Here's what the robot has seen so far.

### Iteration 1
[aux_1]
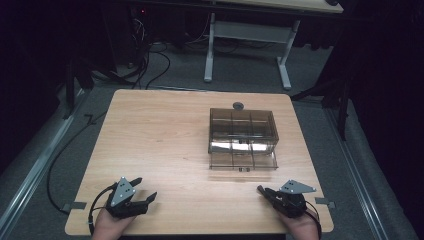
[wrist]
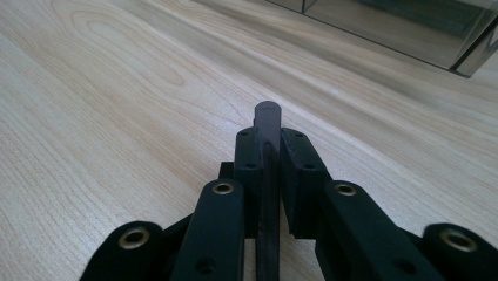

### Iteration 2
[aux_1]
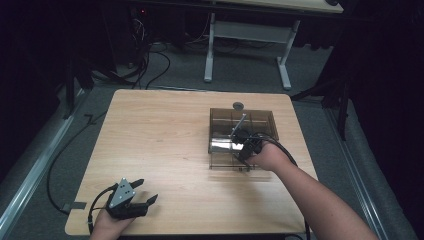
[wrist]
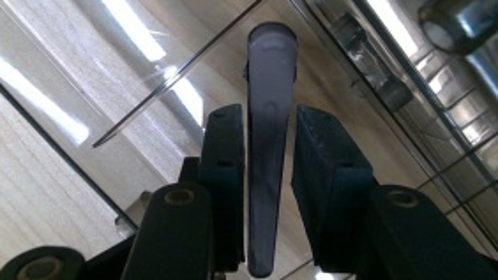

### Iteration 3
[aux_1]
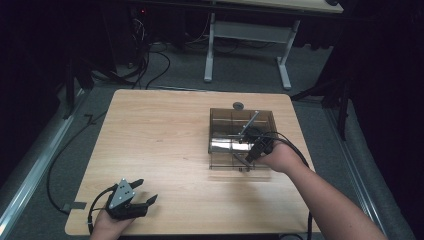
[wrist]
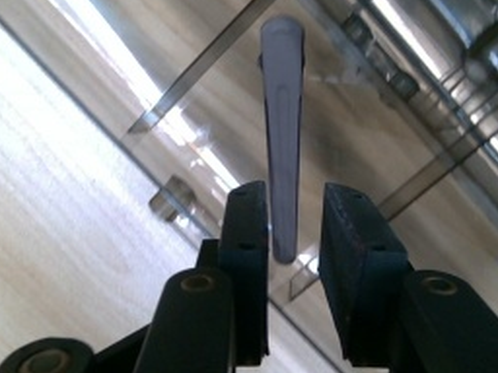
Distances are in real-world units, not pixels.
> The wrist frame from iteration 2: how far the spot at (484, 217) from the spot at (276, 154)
About 114 millimetres, straight-line.
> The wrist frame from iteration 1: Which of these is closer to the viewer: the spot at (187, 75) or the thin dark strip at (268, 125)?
I'd say the thin dark strip at (268, 125).
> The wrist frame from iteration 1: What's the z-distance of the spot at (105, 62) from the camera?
The camera is 162 millimetres from the spot at (105, 62).
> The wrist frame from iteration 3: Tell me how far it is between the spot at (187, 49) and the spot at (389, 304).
Straight line: 131 millimetres.
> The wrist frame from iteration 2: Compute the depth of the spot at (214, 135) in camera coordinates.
Maybe 87 millimetres.
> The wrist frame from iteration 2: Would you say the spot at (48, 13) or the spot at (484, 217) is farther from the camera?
The spot at (484, 217) lies farther out.
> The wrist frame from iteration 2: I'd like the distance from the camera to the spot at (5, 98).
Maybe 143 millimetres.
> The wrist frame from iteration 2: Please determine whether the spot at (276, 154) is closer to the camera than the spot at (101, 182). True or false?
true
